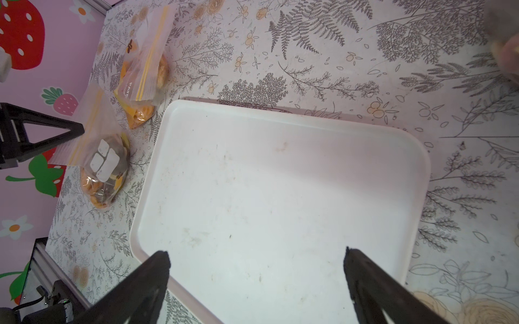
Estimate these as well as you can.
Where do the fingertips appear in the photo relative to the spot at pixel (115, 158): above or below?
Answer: below
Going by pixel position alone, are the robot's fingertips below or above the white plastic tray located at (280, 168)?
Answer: below
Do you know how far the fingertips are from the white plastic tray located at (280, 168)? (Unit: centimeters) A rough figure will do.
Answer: 14 cm
